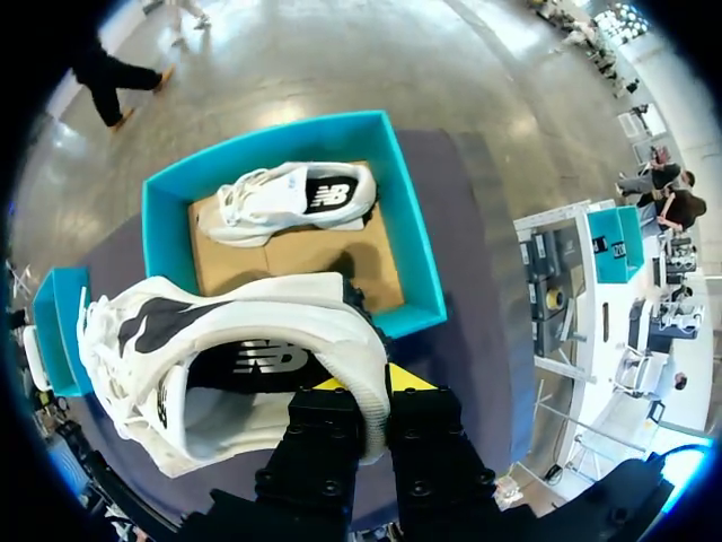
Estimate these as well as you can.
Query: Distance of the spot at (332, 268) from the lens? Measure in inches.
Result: approximately 15.4 inches
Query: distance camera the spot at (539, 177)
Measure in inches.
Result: approximately 60.7 inches
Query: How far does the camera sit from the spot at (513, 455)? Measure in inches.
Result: approximately 19.7 inches
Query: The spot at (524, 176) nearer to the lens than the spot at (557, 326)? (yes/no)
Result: no
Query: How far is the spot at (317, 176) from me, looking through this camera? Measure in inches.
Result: approximately 13.0 inches
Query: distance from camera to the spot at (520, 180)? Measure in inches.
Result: approximately 58.3 inches
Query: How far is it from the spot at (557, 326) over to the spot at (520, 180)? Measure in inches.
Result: approximately 44.3 inches
